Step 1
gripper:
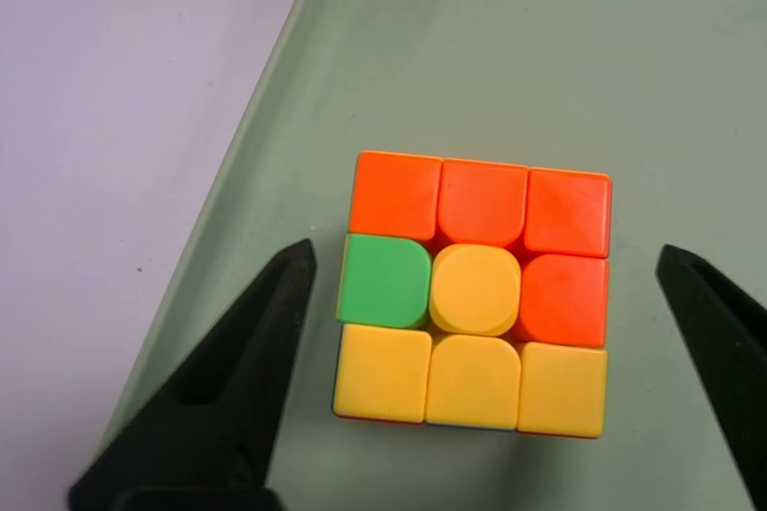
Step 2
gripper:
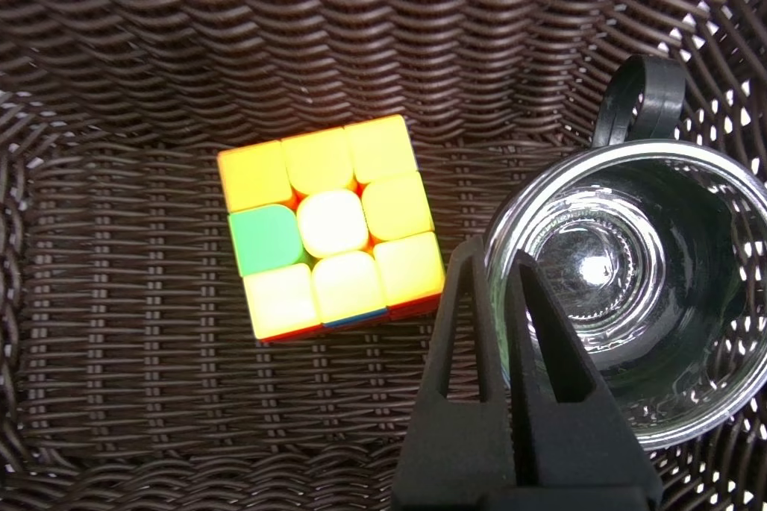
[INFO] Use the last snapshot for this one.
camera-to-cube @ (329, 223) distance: 13.7 centimetres.
